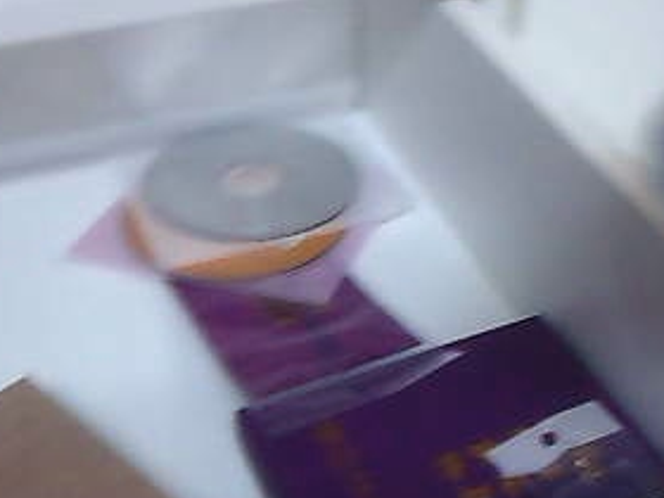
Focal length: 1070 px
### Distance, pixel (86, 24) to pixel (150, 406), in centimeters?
16.2

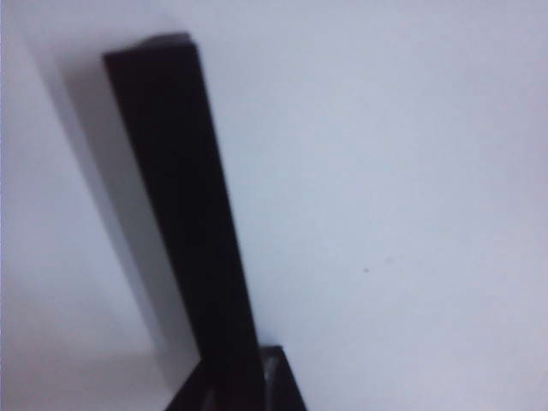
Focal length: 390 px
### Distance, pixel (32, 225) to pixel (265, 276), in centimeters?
5.6

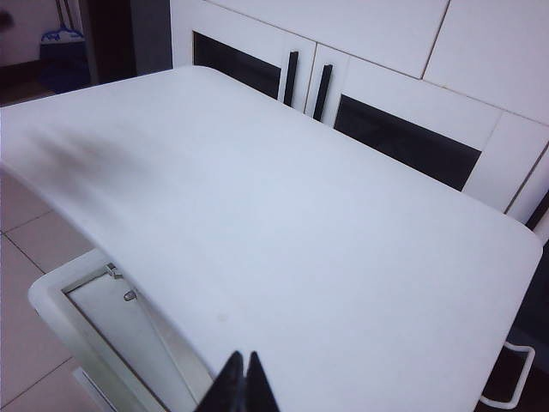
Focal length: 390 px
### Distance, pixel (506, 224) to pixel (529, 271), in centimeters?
9.1

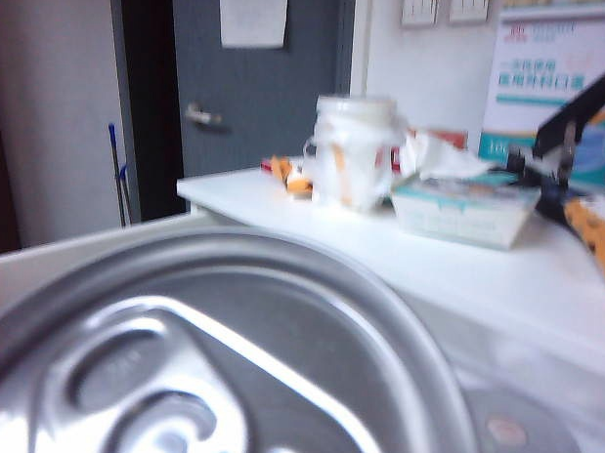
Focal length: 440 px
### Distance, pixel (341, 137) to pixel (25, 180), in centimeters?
193.7

